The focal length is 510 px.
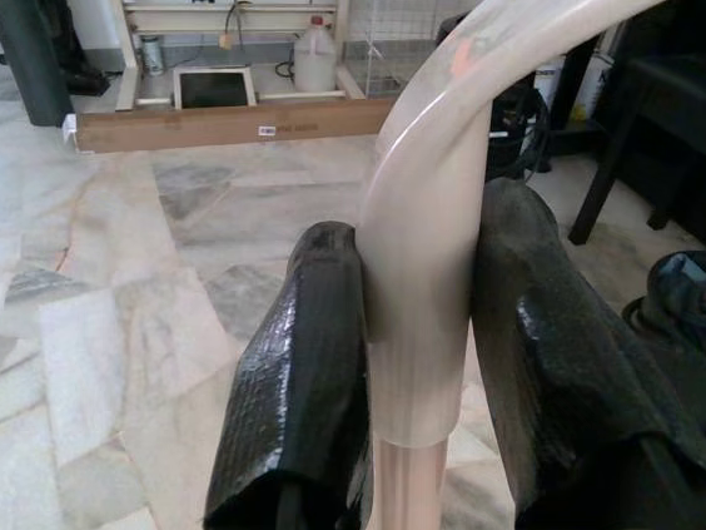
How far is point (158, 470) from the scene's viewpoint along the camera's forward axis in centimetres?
78.9

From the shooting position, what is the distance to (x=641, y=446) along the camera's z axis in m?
0.070

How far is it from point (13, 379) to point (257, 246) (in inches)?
20.72

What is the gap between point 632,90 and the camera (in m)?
1.032

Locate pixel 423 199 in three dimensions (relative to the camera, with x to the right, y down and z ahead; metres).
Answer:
(0.010, -0.010, 0.073)

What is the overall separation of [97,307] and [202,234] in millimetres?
286

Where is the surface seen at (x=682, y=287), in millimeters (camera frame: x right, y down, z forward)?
(507, 34, 773)

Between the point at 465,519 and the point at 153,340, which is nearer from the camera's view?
the point at 465,519

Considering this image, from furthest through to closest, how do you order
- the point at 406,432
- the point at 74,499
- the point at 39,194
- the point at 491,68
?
the point at 39,194 > the point at 74,499 > the point at 406,432 > the point at 491,68

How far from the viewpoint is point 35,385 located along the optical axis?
0.880m

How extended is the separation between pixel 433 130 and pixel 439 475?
0.099 metres

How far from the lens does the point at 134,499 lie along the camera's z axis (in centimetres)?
75.6

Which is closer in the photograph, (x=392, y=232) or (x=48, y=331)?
(x=392, y=232)

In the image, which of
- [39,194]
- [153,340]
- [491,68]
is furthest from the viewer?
[39,194]

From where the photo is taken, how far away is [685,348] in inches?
27.49

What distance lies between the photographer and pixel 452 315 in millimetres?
89

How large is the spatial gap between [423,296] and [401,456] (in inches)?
1.89

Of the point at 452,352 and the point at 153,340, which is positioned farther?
the point at 153,340

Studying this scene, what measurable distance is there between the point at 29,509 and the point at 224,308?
1.441 feet

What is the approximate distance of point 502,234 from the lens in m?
0.081

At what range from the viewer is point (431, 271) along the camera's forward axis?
3.18 inches

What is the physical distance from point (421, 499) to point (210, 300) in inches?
38.07

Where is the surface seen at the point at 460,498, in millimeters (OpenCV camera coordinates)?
(162, 351, 777)
